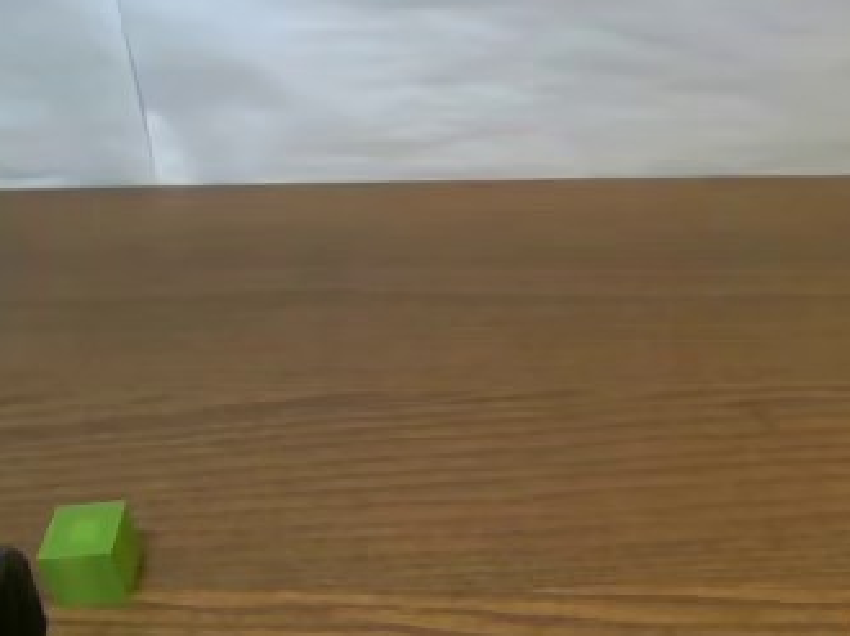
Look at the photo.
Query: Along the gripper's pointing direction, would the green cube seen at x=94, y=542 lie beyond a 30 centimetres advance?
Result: no
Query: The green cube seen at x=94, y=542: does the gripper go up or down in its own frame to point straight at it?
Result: down
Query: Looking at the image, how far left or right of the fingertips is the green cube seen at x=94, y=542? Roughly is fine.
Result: 13 centimetres left
